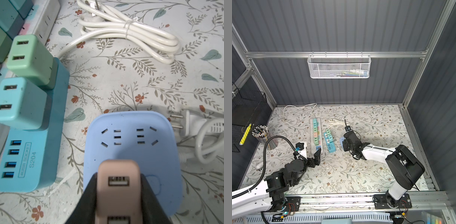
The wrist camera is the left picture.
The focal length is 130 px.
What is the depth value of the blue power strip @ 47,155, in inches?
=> 5.9
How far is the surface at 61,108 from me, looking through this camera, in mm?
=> 181
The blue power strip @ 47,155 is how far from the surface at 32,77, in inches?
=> 3.2
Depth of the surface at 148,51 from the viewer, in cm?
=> 18.3
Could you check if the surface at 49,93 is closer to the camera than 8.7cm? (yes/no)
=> no
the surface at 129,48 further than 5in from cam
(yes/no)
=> yes
